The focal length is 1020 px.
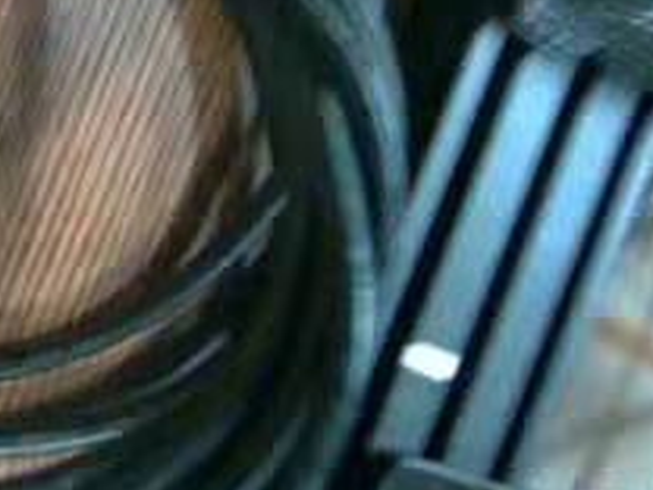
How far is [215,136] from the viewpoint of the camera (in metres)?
0.188

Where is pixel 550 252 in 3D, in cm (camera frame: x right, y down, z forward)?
(4.3, 0.1, 21.9)

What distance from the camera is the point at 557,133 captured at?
0.704ft

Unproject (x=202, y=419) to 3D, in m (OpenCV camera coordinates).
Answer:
(-0.021, 0.029, 0.170)

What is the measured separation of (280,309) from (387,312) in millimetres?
31

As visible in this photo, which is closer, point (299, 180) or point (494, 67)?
point (299, 180)

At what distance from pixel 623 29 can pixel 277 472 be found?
10.5 cm

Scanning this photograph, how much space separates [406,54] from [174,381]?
0.077 m

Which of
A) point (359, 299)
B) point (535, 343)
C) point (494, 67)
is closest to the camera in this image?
point (359, 299)

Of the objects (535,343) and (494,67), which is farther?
(535,343)

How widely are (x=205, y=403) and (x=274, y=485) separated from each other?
0.017 m

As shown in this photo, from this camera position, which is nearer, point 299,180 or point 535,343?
point 299,180

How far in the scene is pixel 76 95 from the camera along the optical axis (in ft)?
0.555

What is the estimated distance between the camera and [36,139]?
166 mm

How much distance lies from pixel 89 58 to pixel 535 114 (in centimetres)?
8.7

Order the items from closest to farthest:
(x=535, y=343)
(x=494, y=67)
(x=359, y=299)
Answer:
(x=359, y=299)
(x=494, y=67)
(x=535, y=343)

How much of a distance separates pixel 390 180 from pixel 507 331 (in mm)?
58

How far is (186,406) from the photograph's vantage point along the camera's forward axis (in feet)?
0.569

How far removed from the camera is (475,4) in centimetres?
19.6

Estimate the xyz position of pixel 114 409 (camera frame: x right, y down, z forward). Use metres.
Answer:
(-0.037, 0.029, 0.177)

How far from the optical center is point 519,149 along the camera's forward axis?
20.7 centimetres

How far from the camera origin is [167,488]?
0.165 meters

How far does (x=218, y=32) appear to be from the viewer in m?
0.184
